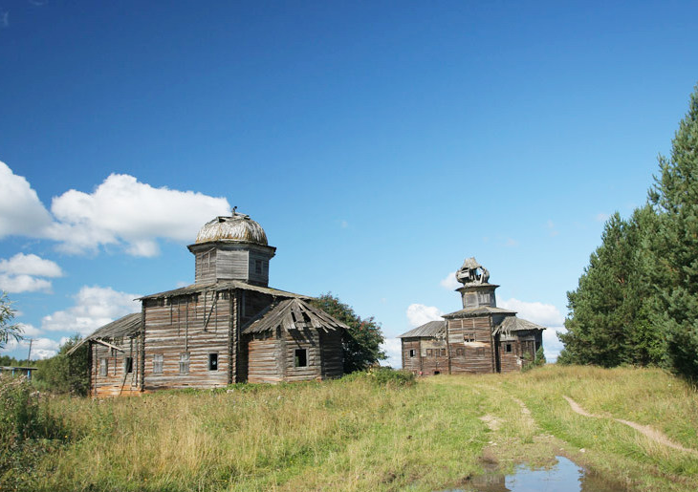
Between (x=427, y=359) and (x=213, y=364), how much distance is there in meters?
24.3

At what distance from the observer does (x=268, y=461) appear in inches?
378

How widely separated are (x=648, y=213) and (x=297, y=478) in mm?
26624

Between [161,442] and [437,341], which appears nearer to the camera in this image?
[161,442]

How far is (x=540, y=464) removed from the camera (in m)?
9.80

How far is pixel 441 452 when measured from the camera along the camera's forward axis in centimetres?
1042

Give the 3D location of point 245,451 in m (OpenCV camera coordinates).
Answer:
(-2.14, 4.25, 9.70)

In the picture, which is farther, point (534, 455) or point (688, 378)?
point (688, 378)

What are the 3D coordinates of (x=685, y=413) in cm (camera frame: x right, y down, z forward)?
(839, 419, 1158)

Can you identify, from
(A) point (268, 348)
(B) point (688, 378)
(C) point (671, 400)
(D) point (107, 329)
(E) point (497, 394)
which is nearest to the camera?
(C) point (671, 400)

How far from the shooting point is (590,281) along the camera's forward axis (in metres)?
28.0

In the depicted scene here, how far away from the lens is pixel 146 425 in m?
11.2

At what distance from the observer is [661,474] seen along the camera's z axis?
27.4 ft

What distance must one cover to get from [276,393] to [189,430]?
32.9 feet

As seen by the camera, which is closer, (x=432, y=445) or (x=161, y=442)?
(x=161, y=442)

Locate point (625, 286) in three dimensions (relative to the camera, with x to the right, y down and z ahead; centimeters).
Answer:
(1608, 235, 2715)

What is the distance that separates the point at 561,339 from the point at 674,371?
44.3 feet

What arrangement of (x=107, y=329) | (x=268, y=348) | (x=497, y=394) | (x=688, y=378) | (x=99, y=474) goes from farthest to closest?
1. (x=107, y=329)
2. (x=268, y=348)
3. (x=497, y=394)
4. (x=688, y=378)
5. (x=99, y=474)

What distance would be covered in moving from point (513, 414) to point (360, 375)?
36.6 ft

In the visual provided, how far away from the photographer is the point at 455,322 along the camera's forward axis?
45.5m

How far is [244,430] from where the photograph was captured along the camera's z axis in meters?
11.2

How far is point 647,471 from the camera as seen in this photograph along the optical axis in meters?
8.59

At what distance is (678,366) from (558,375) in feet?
33.0
